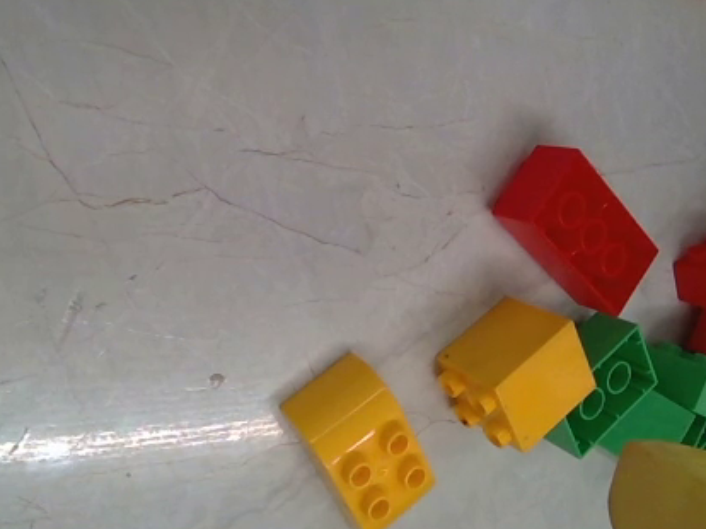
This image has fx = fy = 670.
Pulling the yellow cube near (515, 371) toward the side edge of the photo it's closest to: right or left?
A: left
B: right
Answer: B
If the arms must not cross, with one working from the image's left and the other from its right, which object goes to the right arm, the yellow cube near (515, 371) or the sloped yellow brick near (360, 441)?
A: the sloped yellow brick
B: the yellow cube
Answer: B
